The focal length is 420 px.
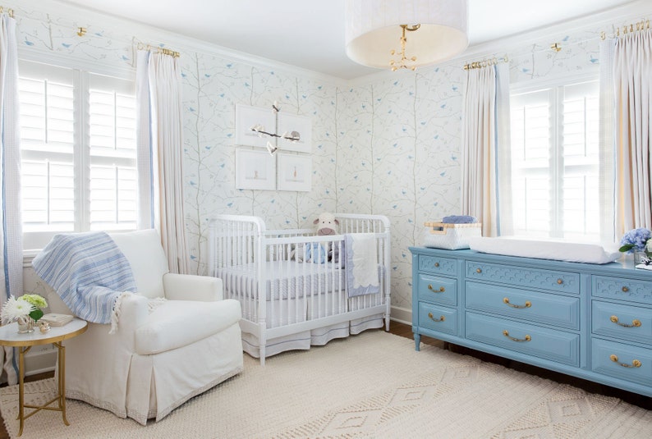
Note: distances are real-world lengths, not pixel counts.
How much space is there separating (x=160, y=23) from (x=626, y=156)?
3.32m

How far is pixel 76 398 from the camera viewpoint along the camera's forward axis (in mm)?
2381

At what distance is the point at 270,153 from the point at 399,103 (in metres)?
1.34

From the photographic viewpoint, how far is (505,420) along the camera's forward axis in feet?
7.17

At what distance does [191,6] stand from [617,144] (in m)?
2.93

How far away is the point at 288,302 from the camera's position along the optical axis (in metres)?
3.08

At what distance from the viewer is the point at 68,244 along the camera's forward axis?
2.41 m

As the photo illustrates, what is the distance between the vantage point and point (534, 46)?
3197 mm

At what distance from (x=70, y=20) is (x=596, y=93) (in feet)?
11.9

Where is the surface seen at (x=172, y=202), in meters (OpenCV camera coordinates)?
(-1.16, -0.13, 3.21)

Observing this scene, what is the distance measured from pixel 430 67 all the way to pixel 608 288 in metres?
2.34

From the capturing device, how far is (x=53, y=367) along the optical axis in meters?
2.86

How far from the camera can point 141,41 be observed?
3182mm

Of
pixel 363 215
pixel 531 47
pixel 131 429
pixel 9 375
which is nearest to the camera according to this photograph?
pixel 131 429

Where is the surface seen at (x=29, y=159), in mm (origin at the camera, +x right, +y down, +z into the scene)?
(-1929, -391, 2764)

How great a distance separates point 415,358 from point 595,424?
1.18 metres

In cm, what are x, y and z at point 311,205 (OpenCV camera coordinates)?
(-15, -14, 438)

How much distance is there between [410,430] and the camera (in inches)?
82.0

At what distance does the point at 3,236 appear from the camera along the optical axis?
2.57 m

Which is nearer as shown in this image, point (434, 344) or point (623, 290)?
point (623, 290)

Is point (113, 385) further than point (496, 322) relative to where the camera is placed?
No

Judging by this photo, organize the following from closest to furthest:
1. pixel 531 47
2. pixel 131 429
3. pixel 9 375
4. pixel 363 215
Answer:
pixel 131 429 < pixel 9 375 < pixel 531 47 < pixel 363 215
